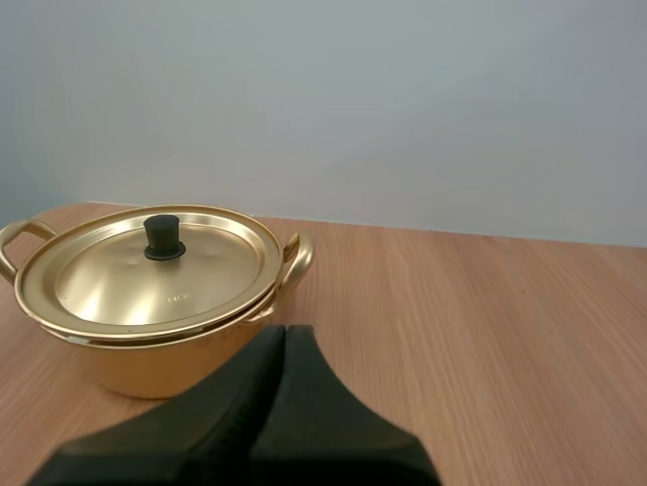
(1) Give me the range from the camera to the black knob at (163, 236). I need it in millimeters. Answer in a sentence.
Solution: From where the picture was taken, the black knob at (163, 236) is about 269 mm away.
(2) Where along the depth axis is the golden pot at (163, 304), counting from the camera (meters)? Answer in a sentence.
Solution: The z-distance from the camera to the golden pot at (163, 304) is 0.235 m.
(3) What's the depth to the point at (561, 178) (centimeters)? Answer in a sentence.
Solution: In camera coordinates, the point at (561, 178) has a depth of 47.0 cm.
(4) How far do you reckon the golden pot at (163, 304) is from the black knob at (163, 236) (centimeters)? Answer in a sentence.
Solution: The segment joining the golden pot at (163, 304) and the black knob at (163, 236) has a length of 5.5 cm.
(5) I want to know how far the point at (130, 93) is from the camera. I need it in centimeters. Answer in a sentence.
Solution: The distance from the camera to the point at (130, 93) is 43.3 cm.
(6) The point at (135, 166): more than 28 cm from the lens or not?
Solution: Yes.
